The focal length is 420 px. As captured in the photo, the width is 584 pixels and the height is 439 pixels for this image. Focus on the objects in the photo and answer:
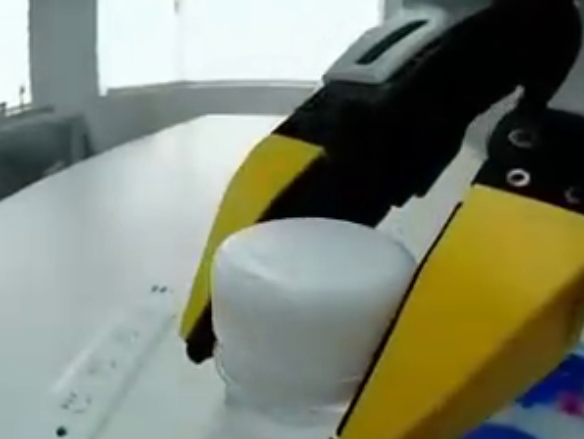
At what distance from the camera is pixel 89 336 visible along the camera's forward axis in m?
0.349

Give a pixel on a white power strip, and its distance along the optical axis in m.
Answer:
(89, 402), 0.271 m

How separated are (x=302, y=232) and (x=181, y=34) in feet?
9.095

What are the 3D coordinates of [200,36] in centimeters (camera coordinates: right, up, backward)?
(-57.5, 119.2, -243.5)

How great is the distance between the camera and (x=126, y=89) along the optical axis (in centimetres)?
260.4

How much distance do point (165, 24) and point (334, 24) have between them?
1.074 m

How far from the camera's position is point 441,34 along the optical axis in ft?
0.309

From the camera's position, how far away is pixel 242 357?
6.0 cm

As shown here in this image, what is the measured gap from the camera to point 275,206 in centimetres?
8.8

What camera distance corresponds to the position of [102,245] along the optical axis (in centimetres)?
54.2

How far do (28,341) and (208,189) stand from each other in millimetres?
478

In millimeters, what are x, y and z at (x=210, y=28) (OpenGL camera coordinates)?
(-510, 1229, -2405)

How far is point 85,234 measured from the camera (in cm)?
58.8

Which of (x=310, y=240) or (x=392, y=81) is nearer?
(x=310, y=240)

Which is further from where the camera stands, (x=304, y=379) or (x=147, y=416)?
(x=147, y=416)

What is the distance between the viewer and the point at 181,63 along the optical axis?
2.518 m

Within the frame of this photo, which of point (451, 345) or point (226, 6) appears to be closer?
point (451, 345)

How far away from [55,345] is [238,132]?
1158 mm
